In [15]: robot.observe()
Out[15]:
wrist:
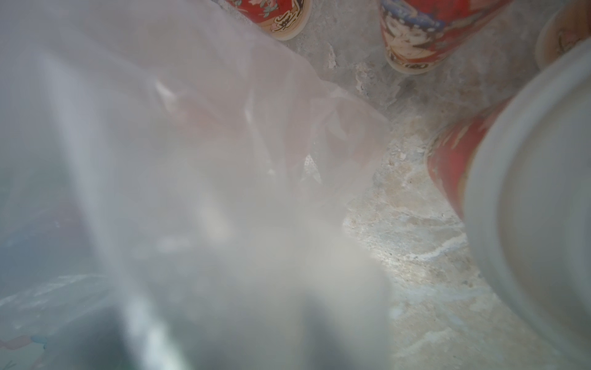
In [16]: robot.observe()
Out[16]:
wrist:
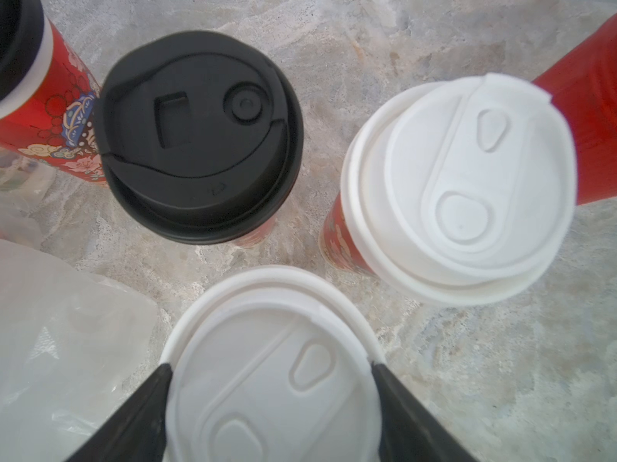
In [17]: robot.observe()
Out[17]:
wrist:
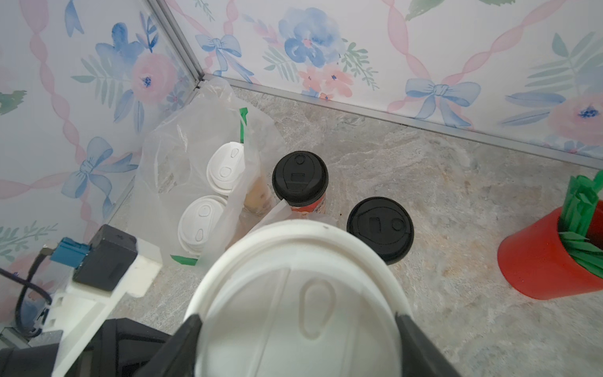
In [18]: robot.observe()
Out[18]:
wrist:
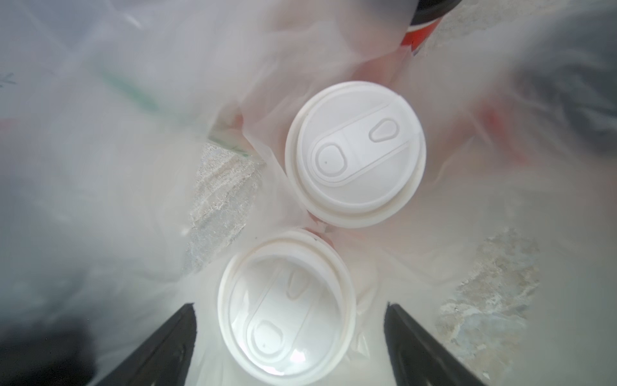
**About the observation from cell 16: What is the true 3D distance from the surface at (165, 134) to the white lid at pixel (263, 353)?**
About 8.9 cm, straight-line.

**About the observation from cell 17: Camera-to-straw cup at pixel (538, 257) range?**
38.0 cm from the camera.

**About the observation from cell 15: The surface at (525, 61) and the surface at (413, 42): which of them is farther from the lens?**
the surface at (525, 61)

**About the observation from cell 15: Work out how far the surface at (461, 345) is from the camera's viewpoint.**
Around 21.9 cm.

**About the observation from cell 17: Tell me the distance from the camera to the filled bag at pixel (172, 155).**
38.8 cm.

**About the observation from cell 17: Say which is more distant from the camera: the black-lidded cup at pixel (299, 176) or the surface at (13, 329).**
The surface at (13, 329) is more distant.

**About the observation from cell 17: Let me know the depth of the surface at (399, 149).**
61.2 cm or so.

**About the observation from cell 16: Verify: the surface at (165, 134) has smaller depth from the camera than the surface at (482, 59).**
yep

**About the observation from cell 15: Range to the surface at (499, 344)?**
Approximately 20.4 cm.

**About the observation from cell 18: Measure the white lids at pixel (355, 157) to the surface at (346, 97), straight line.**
Roughly 3.7 cm in a straight line.

